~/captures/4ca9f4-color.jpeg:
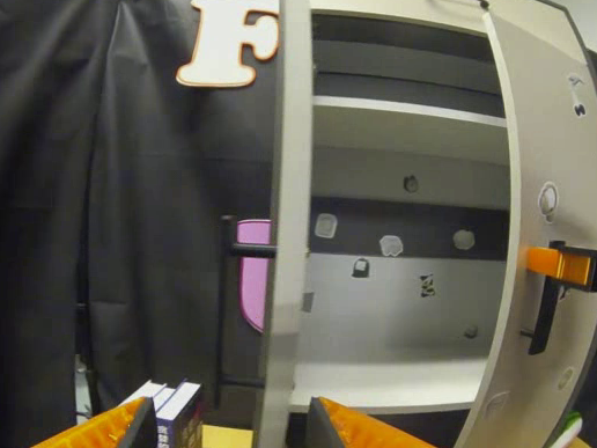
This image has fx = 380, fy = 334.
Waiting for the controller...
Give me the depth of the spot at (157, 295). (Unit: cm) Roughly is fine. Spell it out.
seventy-six centimetres
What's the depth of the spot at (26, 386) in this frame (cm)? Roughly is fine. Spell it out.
fifty-three centimetres
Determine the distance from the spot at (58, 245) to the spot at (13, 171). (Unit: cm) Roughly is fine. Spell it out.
nineteen centimetres
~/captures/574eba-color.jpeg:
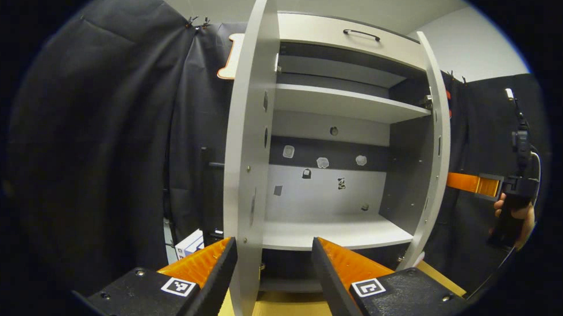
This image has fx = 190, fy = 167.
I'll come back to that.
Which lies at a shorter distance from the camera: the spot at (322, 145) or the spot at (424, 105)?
the spot at (424, 105)
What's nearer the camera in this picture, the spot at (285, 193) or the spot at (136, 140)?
the spot at (136, 140)
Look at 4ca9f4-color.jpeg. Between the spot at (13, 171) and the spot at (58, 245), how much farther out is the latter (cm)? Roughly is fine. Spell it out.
twelve centimetres
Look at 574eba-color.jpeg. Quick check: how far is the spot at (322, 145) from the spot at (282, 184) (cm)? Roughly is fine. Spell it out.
twenty-three centimetres
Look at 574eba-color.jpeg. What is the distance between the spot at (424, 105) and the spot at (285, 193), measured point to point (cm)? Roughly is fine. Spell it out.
sixty-two centimetres
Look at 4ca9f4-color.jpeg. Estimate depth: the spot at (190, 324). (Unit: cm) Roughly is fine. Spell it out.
seventy-seven centimetres
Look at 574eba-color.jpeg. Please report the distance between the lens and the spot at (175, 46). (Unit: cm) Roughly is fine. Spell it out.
fifty-four centimetres
